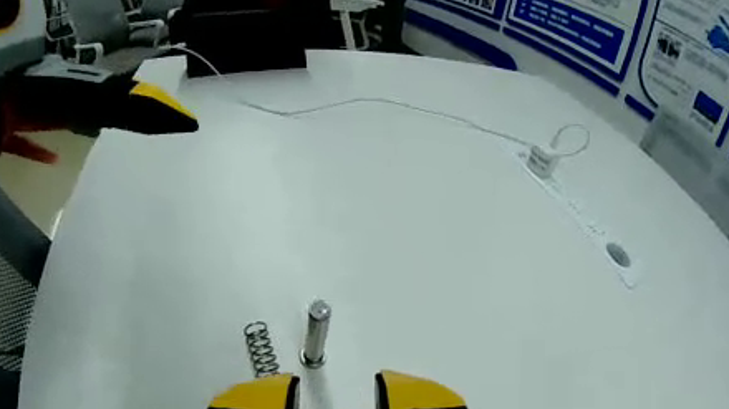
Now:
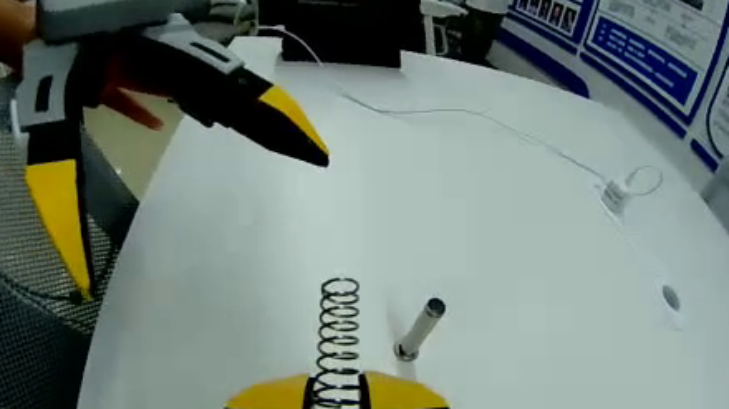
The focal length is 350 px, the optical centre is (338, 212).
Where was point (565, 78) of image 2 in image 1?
[491, 55]
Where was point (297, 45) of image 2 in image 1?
[196, 60]
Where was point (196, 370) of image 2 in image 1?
[110, 400]
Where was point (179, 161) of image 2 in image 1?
[85, 195]
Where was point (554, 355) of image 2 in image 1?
[485, 338]
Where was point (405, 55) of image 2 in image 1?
[310, 54]
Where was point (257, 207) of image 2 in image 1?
[156, 230]
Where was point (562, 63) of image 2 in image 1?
[486, 41]
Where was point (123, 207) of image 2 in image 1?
[36, 248]
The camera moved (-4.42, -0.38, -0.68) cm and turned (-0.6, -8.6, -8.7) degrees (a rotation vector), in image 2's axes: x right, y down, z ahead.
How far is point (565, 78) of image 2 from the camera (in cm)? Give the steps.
Match in image 1: (491, 55)
Lens distortion: too large to triangulate
Depth ≈ 235.7 cm
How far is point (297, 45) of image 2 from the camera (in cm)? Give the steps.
Match in image 1: (196, 60)
Lens distortion: too large to triangulate
Depth ≈ 58.1 cm
